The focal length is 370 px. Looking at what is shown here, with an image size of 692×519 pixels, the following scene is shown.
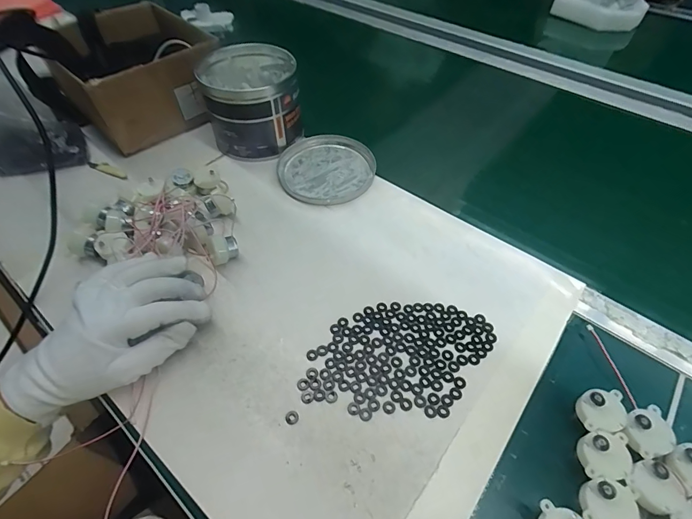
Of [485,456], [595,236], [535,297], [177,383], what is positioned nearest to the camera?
[485,456]

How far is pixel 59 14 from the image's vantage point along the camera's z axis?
2.548 feet

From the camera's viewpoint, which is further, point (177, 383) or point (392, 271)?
point (392, 271)

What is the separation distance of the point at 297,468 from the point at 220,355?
122 mm

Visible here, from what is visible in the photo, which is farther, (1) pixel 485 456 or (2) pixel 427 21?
(2) pixel 427 21

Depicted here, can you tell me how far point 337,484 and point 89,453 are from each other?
271 millimetres

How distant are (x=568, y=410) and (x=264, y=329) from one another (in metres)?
0.280

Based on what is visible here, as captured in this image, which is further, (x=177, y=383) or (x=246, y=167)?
(x=246, y=167)

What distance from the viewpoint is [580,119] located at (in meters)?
0.611

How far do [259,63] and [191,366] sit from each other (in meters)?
0.422

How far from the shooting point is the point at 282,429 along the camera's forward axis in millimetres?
300

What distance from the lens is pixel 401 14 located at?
797mm

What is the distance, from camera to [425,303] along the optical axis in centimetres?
37.4

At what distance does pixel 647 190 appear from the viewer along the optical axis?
2.159 ft

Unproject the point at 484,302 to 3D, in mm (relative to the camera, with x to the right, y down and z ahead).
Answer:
(143, 44, 379)

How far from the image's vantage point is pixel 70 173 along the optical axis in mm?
490

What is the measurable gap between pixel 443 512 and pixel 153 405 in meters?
0.245

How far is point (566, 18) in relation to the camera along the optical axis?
0.842 metres

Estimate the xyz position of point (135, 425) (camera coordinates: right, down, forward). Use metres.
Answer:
(-0.173, 0.136, 0.301)

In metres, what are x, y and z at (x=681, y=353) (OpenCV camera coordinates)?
(0.312, 0.087, 0.342)

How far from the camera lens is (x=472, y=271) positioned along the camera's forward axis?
1.327ft

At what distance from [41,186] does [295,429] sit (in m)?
0.472

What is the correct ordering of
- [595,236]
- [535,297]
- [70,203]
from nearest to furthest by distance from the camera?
[535,297] → [70,203] → [595,236]
